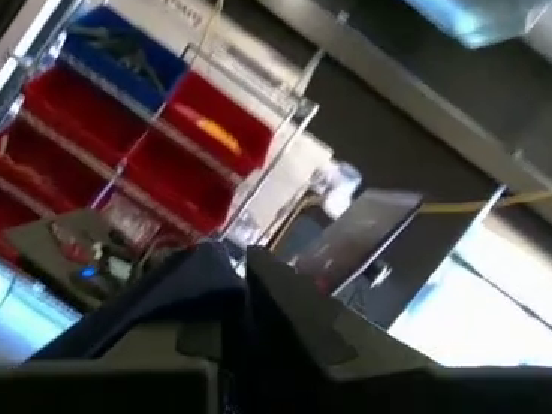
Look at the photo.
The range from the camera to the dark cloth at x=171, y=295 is 3.0 in.
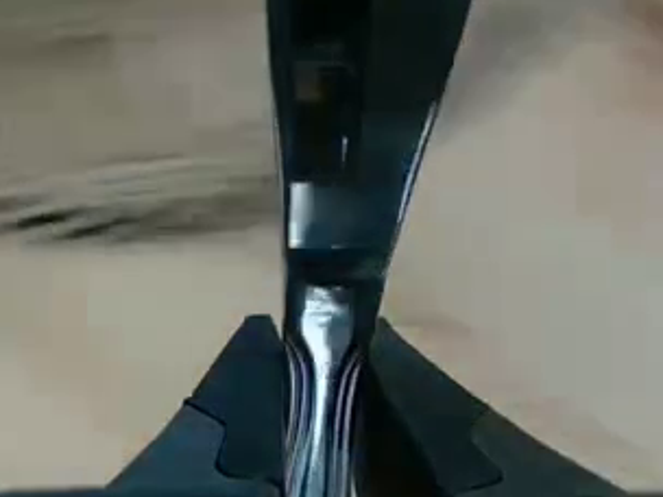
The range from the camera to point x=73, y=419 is 9.0 in.
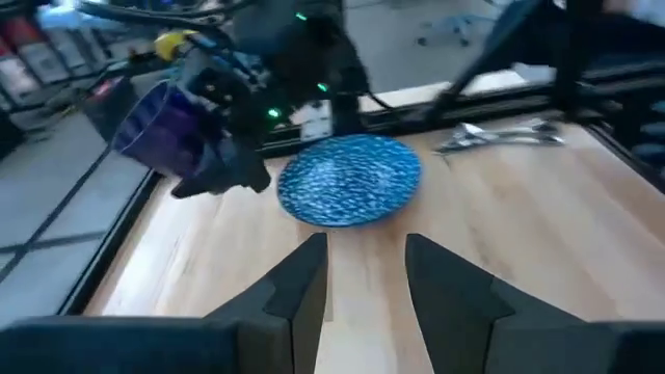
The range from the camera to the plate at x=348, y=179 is 20.2 in.
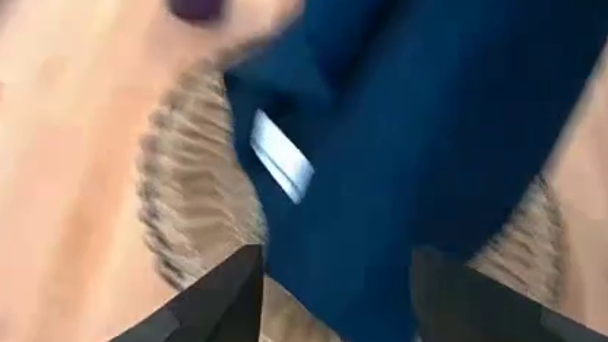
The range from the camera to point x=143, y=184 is 14.9 in.
